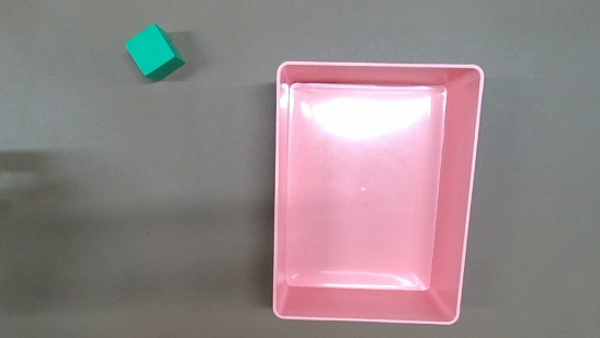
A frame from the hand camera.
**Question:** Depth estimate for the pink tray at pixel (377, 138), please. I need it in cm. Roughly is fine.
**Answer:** In camera coordinates, the pink tray at pixel (377, 138) has a depth of 61 centimetres.

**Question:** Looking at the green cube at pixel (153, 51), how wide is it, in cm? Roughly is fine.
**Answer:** To fit around the green cube at pixel (153, 51), the fingers should spread 5 centimetres.

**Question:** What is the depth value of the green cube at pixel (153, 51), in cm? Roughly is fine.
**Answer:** The distance from the camera to the green cube at pixel (153, 51) is 55 centimetres.

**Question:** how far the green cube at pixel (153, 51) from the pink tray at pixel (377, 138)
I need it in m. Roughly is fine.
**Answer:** distance from the green cube at pixel (153, 51) to the pink tray at pixel (377, 138) is roughly 0.33 metres

